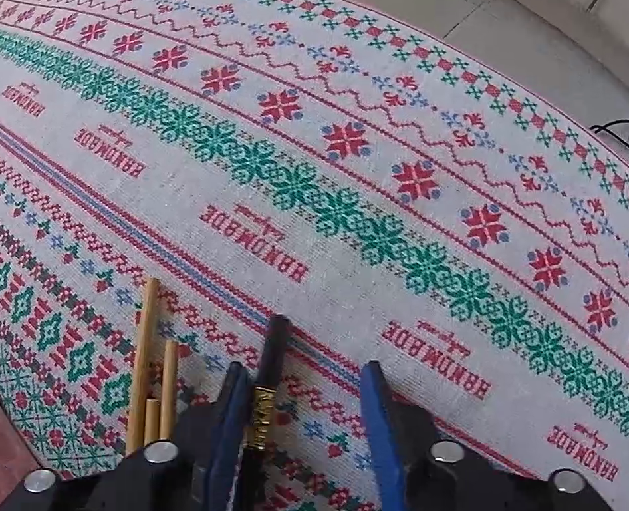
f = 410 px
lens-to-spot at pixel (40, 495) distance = 0.055 metres
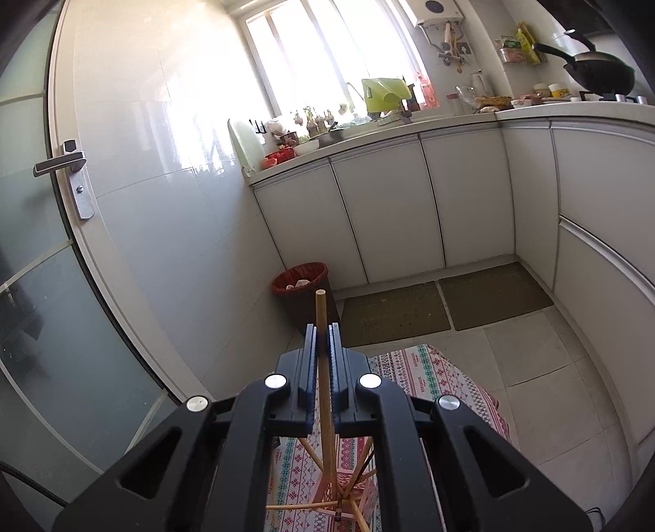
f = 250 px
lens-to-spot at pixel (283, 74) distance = 1.403 metres
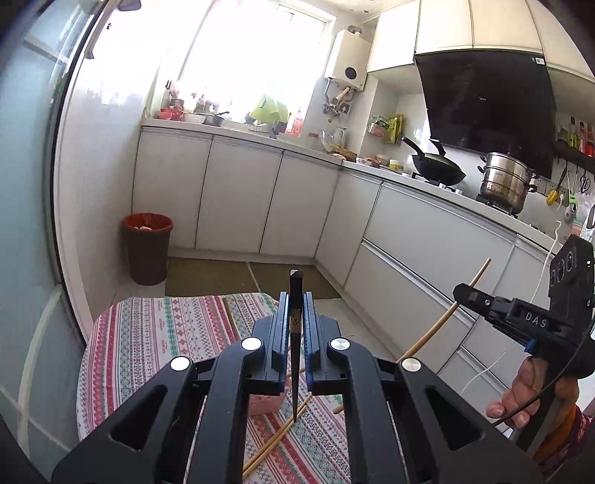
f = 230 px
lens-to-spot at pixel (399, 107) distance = 1.577 metres
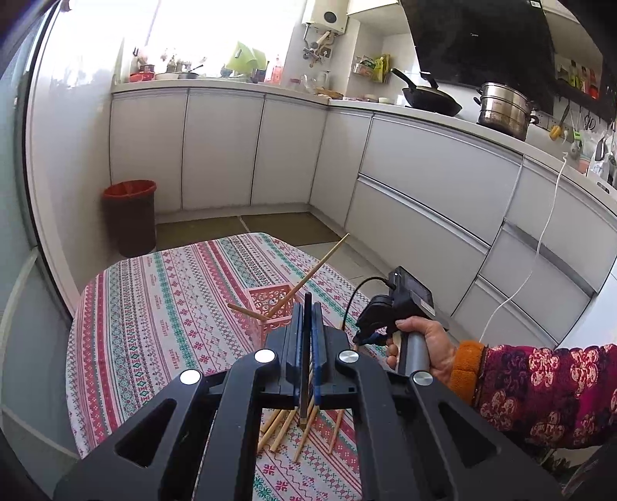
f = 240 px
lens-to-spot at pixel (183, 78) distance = 0.998 metres
